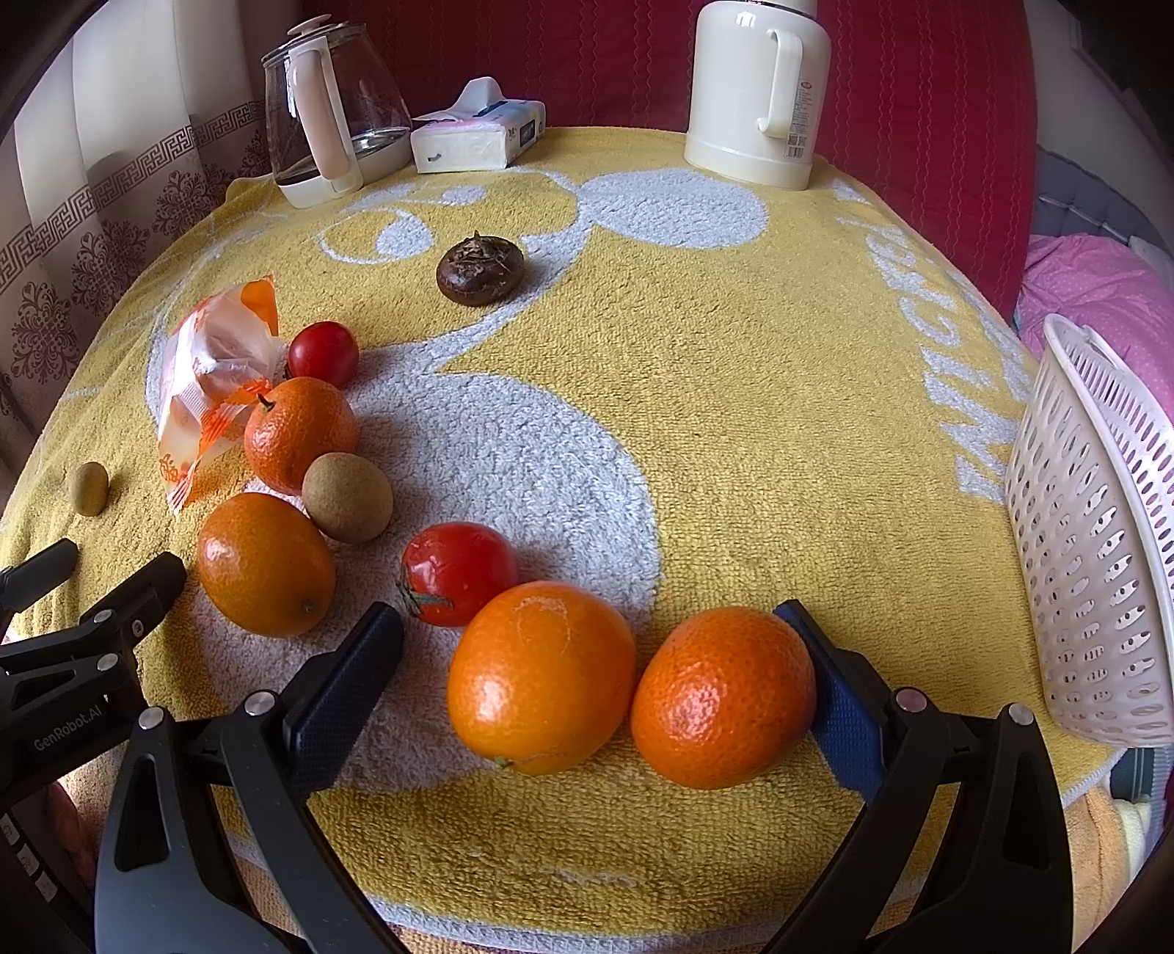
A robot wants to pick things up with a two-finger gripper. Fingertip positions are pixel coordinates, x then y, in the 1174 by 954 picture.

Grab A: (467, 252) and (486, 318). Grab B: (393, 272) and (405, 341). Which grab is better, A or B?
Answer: A

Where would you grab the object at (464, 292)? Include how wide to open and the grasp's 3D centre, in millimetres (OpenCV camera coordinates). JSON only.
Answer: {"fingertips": [[422, 296], [533, 257]], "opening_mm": 59, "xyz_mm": [-49, -99, 196]}

